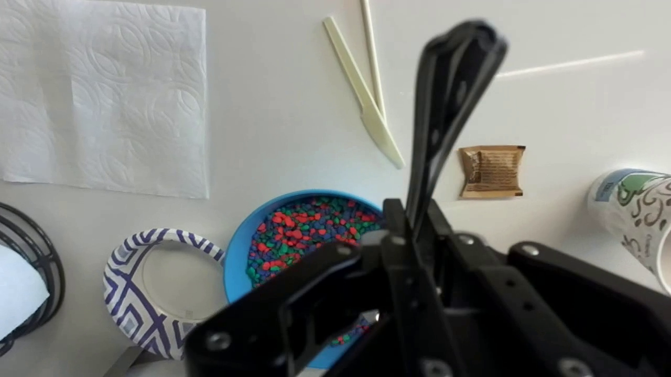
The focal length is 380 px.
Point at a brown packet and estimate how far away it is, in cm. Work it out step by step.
Position in the image: (493, 172)
Edge pixels: (491, 145), (492, 199)
Size in pixels = sqrt((492 - 491)^2 + (199 - 145)^2) = 54 px
Real size ≈ 5.1 cm
Depth = focal length * real size / size in pixels = 380 * 5.1 / 54 = 35.9 cm
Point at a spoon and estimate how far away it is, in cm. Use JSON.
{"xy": [445, 105], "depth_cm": 12.7}
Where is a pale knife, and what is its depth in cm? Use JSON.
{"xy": [361, 92], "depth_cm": 34.4}
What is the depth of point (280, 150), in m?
0.371
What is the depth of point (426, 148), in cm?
13.8
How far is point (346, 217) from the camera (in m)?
0.339
